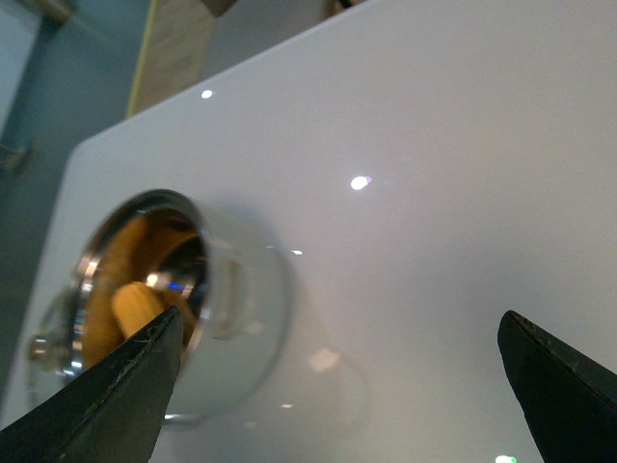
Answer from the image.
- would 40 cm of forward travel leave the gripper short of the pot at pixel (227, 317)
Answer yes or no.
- no
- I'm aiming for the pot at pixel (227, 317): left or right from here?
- left
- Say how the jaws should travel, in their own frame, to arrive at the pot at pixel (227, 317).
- left by 8.2 cm; down by 16.5 cm; forward by 18.4 cm
